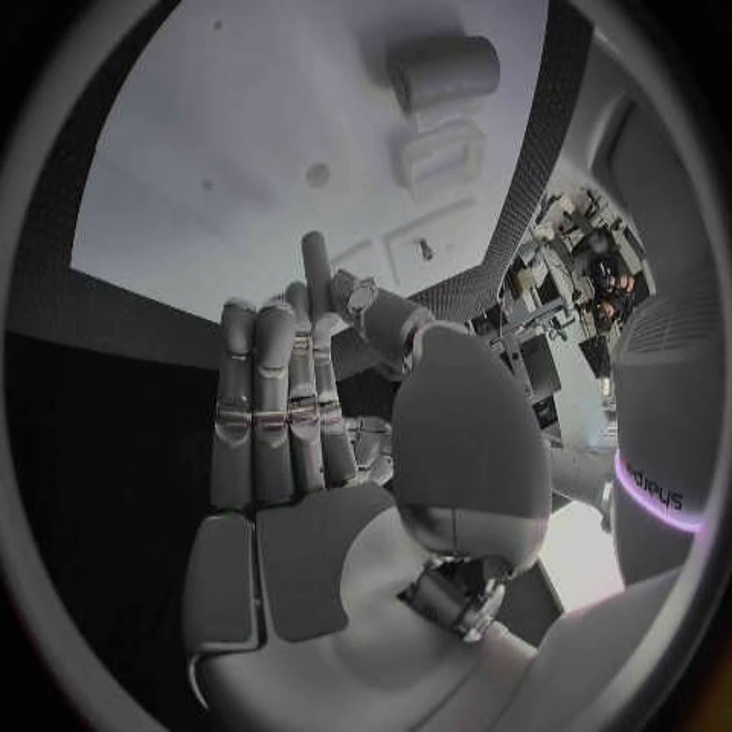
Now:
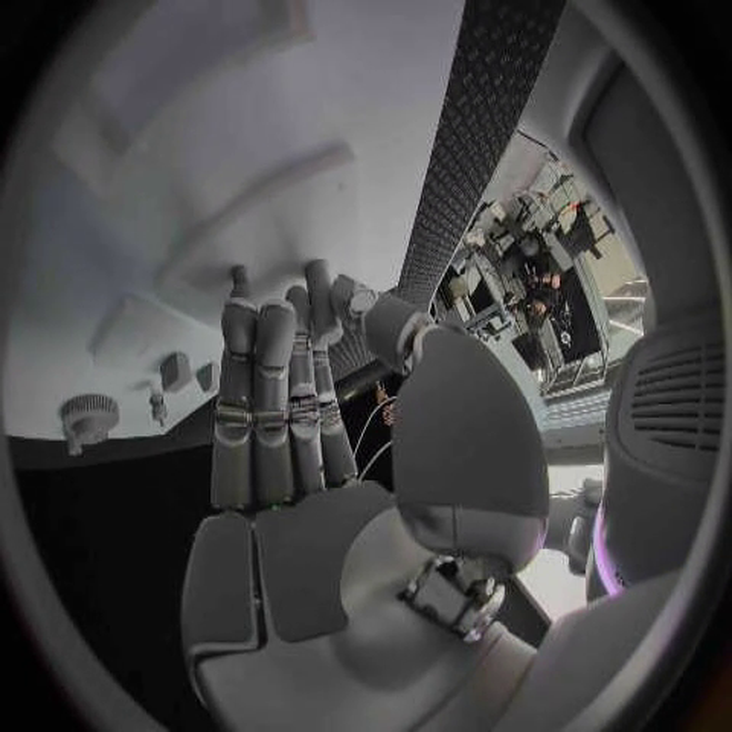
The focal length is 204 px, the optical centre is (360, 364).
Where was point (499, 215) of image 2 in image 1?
[568, 209]
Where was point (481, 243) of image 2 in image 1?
[550, 236]
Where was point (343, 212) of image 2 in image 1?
[466, 221]
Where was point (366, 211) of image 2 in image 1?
[474, 221]
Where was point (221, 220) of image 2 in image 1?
[425, 218]
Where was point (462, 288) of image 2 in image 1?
[530, 280]
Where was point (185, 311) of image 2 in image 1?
[387, 254]
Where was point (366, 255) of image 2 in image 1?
[469, 242]
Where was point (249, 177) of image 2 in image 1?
[439, 205]
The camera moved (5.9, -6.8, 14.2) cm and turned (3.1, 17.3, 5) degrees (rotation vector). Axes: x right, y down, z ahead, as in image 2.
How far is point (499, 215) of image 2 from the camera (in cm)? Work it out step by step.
Match in image 1: (568, 209)
Lens distortion: too large to triangulate
Estimated depth: about 155.0 cm
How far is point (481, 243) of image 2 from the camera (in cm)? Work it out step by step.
Match in image 1: (550, 236)
Lens distortion: too large to triangulate
Estimated depth: about 183.6 cm
